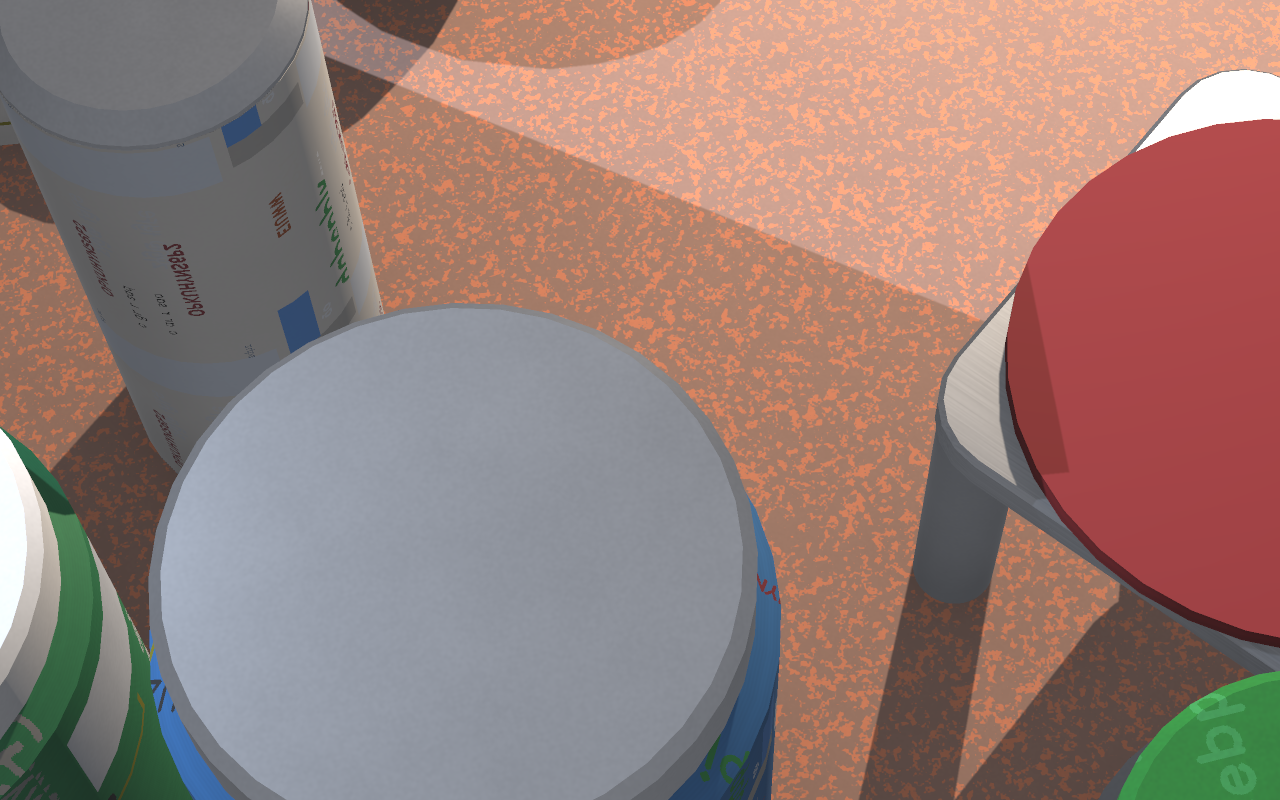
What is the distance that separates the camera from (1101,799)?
0.354 meters

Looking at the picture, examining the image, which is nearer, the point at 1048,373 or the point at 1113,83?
the point at 1048,373

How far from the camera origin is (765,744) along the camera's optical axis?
0.345 metres

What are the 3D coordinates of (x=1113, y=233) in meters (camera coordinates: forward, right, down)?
(0.441, 0.085, -0.030)

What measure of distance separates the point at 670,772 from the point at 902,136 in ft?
0.833

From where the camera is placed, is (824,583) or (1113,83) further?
(1113,83)

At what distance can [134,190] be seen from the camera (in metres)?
0.395

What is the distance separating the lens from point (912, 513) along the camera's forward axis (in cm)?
49.5

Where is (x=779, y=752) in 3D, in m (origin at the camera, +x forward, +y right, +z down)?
(0.471, 0.027, 0.068)

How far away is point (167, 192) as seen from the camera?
1.300 ft

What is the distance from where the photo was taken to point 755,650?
0.335 meters

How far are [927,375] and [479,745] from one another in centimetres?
21.9

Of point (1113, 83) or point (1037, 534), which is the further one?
point (1113, 83)

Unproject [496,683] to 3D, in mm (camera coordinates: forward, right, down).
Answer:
(315, -18, 36)

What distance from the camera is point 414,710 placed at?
1.030 ft

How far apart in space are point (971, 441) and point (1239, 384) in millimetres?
47

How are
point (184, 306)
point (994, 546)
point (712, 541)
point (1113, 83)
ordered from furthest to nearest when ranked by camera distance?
point (1113, 83) → point (994, 546) → point (184, 306) → point (712, 541)

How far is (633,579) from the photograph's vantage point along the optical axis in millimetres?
322

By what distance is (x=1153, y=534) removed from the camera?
1.353ft

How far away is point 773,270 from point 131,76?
0.176m

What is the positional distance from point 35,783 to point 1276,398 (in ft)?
0.709

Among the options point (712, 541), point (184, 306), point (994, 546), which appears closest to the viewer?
point (712, 541)

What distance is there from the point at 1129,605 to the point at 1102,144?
4.30 inches
